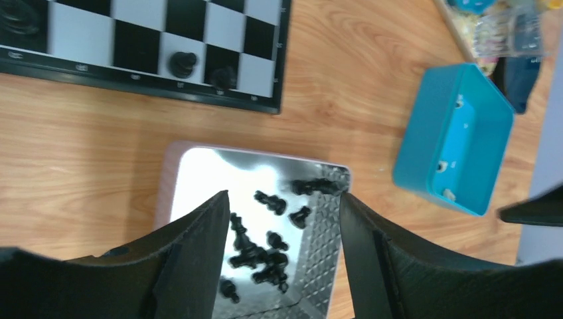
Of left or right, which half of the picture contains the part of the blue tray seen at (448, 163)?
right
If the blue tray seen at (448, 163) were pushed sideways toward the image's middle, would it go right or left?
left
